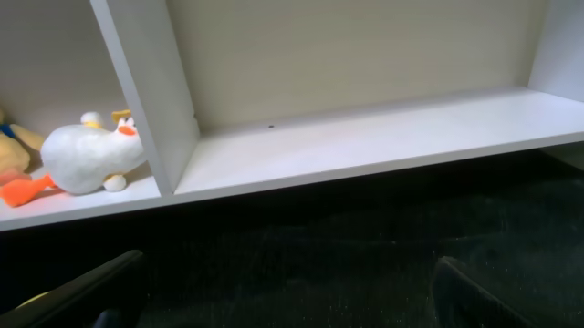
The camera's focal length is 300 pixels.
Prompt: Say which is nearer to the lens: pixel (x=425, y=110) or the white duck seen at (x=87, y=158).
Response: the white duck seen at (x=87, y=158)

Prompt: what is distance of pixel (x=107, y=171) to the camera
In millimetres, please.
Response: roughly 324 mm

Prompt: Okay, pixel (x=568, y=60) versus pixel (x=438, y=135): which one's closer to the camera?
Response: pixel (x=438, y=135)

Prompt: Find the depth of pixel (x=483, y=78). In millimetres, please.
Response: roughly 510 mm

